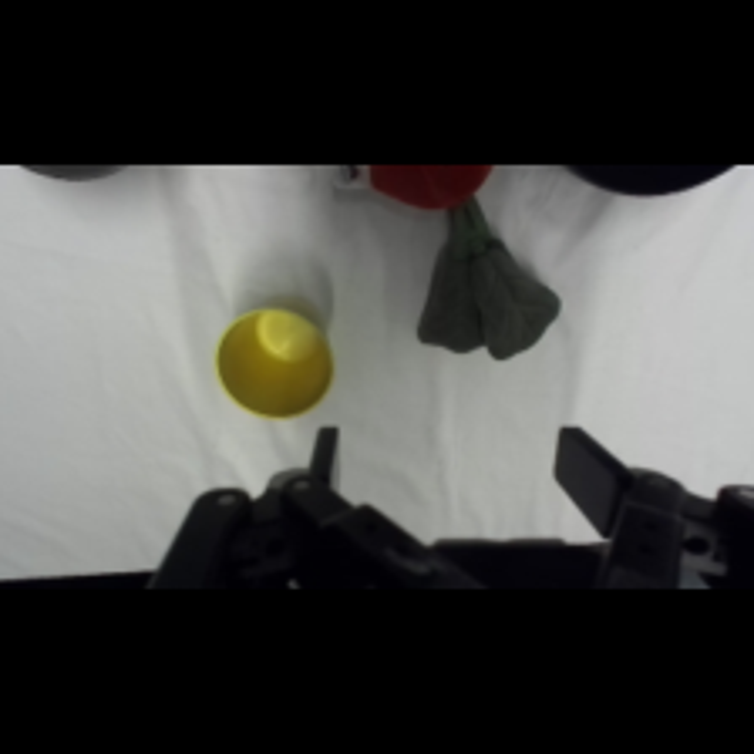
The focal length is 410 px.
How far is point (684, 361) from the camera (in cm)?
37.0
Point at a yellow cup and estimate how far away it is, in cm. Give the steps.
Position in the image: (274, 361)
Endpoints: (217, 363), (331, 363)
Apparent size = 331 − 217 = 114 px
Physical size ≈ 8.7 cm
Depth = focal length × physical size / apparent size = 410 × 8.7 / 114 = 31.3 cm
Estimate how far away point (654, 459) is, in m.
0.41
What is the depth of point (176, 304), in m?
0.33
